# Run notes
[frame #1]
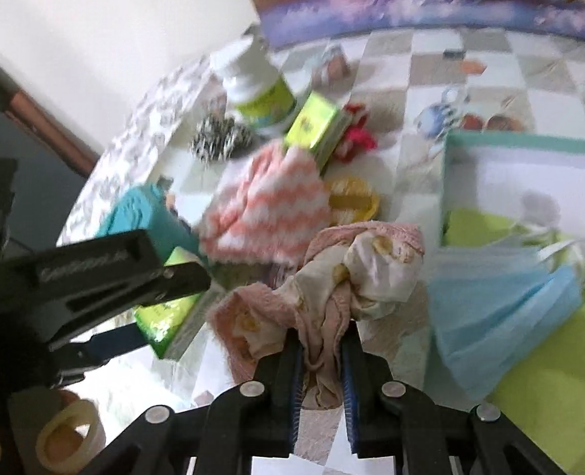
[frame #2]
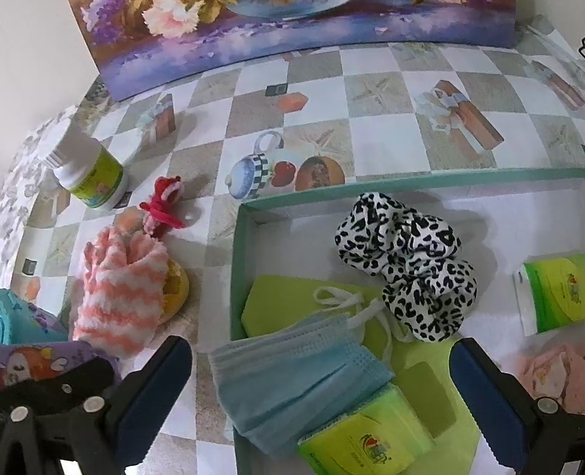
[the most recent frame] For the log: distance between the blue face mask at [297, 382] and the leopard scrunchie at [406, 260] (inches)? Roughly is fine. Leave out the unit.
4
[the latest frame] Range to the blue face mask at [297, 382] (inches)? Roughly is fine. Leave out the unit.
6
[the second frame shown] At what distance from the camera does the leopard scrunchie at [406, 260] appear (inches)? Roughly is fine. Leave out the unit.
7
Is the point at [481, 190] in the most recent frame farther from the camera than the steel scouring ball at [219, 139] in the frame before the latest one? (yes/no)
no
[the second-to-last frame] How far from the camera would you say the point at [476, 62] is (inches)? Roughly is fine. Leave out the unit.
10
